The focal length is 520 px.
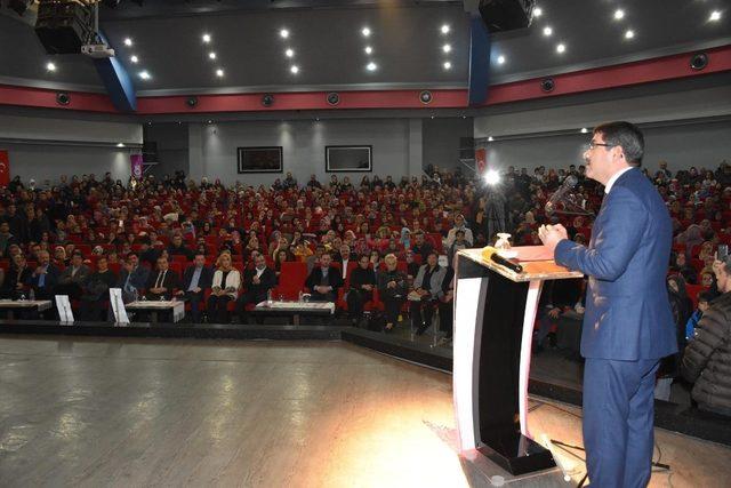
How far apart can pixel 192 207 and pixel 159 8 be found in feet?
17.4

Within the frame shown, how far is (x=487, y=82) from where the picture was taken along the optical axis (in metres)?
15.6

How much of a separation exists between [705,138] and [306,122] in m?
12.1

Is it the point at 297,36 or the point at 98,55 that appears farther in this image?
the point at 297,36

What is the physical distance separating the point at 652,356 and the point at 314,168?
683 inches

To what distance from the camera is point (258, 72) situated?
1619 centimetres

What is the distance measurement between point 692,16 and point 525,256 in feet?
40.8

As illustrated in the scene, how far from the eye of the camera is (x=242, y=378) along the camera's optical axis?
4105mm

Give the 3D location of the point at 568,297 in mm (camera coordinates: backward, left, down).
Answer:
(-5242, -2028, 537)

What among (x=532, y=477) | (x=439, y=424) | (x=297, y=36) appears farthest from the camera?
(x=297, y=36)

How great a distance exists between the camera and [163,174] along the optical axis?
68.0 feet

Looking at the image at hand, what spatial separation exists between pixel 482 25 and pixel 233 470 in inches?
512

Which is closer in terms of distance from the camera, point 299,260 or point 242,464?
point 242,464

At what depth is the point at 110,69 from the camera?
15.5 metres

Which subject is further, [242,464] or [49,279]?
[49,279]

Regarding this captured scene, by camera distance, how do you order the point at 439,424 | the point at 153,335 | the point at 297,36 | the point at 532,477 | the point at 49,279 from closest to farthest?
the point at 532,477
the point at 439,424
the point at 153,335
the point at 49,279
the point at 297,36

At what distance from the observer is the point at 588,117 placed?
15078 millimetres

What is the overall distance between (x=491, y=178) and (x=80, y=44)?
9710 millimetres

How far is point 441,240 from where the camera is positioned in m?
9.56

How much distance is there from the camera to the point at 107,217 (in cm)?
1257

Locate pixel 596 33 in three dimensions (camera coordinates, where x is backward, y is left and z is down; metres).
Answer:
(-12.87, -5.68, -5.16)

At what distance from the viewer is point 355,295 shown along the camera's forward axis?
263 inches

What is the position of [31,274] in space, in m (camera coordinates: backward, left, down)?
(-7.61, 4.85, 0.45)
